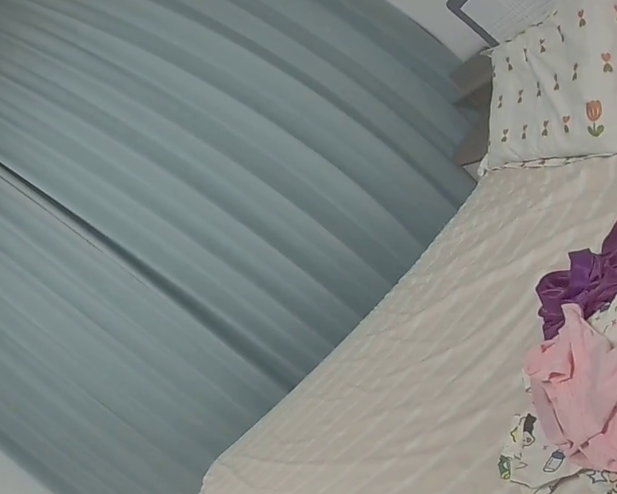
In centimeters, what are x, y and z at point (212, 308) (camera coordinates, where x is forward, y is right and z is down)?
(173.7, -43.3, 27.5)

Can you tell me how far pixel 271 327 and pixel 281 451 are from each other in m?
0.702

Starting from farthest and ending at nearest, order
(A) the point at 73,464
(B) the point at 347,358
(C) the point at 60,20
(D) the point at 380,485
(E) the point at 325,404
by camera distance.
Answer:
(A) the point at 73,464
(C) the point at 60,20
(B) the point at 347,358
(E) the point at 325,404
(D) the point at 380,485

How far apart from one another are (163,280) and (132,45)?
110.5 cm

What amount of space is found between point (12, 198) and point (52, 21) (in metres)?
0.930

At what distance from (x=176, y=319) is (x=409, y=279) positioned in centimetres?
105.2

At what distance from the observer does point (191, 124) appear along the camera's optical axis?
1.649 meters

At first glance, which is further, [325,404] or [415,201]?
[415,201]

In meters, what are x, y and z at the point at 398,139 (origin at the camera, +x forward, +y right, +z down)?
(1.730, 0.391, -0.455)

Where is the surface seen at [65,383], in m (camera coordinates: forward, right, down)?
(1.751, -1.335, 0.733)

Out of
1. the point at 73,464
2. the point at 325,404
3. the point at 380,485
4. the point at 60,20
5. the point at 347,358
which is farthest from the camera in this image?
the point at 73,464

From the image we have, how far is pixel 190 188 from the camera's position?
5.498 ft

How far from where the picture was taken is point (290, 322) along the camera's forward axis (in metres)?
1.763

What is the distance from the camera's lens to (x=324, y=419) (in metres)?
1.088

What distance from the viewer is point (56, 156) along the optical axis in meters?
1.616

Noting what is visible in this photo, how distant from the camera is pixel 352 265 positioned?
5.732 ft

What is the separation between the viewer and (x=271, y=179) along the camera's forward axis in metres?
1.688

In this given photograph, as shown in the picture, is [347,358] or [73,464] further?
[73,464]

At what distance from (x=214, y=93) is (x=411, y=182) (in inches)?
35.31

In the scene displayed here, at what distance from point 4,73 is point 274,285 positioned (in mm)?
1749

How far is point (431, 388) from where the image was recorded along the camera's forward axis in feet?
2.701

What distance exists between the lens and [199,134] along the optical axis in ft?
5.428
